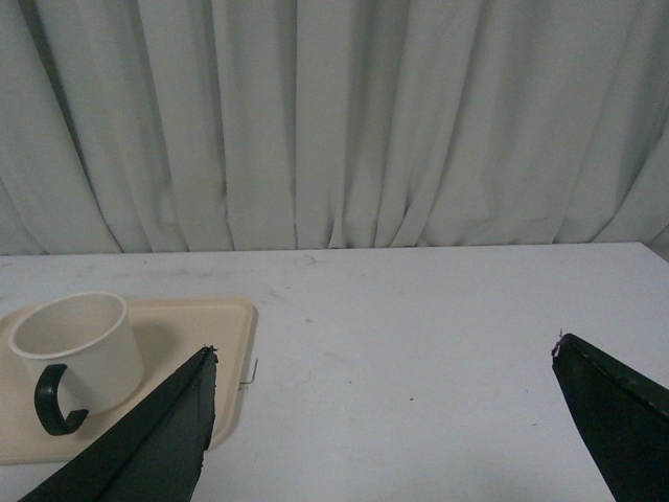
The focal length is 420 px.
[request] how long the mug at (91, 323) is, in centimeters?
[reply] Estimated 12 centimeters.
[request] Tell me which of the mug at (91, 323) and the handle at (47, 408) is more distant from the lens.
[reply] The mug is further.
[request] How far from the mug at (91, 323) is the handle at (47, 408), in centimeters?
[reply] That's roughly 13 centimeters.
